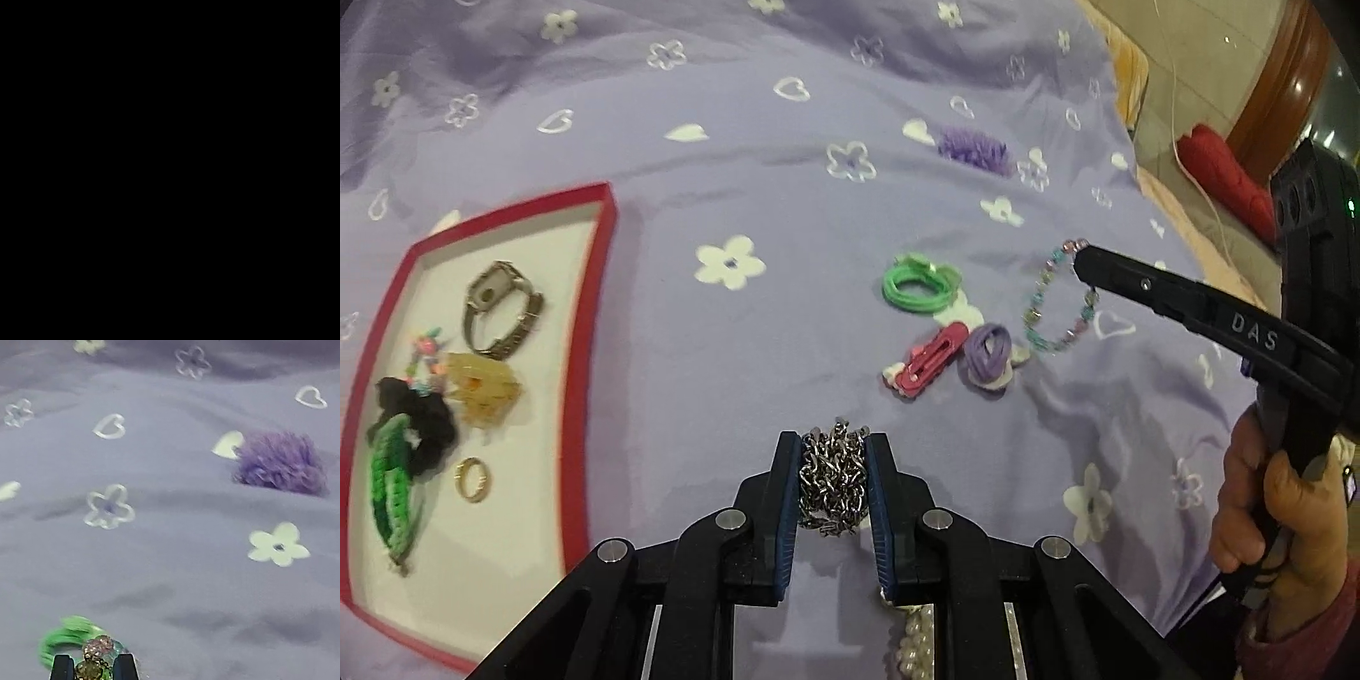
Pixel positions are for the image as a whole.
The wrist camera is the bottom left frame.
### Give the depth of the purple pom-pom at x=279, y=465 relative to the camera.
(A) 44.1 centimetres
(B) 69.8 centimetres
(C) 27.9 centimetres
C

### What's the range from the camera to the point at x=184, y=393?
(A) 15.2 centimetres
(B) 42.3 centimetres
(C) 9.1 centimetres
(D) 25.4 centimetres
B

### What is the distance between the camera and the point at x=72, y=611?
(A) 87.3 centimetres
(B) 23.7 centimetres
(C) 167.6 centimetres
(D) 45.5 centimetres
B

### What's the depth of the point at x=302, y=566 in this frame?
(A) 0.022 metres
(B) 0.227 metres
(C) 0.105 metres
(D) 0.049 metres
B

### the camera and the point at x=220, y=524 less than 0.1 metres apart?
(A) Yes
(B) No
B

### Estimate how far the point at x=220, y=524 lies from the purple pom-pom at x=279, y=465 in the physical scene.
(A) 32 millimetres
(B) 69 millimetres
B

